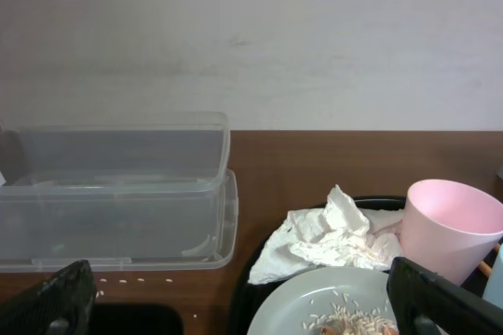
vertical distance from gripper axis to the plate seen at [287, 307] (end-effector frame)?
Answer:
Just 150 mm down.
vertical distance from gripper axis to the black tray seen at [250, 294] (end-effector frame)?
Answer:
Just 153 mm down.
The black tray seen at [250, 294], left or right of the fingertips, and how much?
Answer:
About 6 mm right.
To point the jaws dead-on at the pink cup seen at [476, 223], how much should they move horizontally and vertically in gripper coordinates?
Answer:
Go 211 mm right and 92 mm down.
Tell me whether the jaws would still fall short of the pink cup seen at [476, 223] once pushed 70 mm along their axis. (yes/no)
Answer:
yes
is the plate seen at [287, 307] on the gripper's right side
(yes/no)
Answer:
yes
